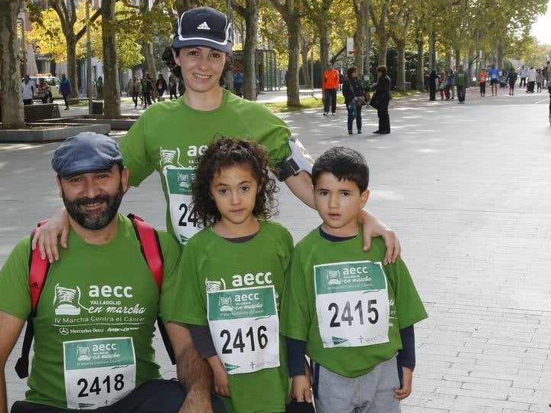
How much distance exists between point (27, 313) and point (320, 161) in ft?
3.69

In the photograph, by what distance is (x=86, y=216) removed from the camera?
3.22 meters

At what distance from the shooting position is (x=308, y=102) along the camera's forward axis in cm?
4408

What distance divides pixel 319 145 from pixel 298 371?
683 inches

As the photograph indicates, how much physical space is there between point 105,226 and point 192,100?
2.33ft

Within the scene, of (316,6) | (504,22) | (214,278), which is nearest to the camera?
(214,278)

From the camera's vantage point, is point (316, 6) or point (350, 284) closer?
point (350, 284)

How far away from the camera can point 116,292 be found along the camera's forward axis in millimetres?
3286

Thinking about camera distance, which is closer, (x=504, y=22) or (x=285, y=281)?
(x=285, y=281)

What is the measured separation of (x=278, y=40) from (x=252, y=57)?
16.8m

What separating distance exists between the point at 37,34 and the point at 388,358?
59.8 meters

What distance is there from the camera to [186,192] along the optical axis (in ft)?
12.1

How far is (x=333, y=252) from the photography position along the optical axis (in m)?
3.26

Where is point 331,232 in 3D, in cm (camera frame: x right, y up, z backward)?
(19, -9, -329)

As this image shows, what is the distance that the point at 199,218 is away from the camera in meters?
3.47

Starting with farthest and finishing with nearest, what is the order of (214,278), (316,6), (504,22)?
1. (504,22)
2. (316,6)
3. (214,278)

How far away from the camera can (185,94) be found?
12.4ft

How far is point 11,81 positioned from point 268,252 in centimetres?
2227

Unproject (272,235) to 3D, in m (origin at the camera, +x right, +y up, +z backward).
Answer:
(-0.01, -0.10, -3.35)

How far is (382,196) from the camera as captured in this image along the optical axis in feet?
39.7

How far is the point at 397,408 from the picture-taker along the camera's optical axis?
10.9 feet

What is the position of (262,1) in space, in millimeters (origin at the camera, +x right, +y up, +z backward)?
(-717, 10649, -50627)

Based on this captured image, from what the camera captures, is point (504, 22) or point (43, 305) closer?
point (43, 305)
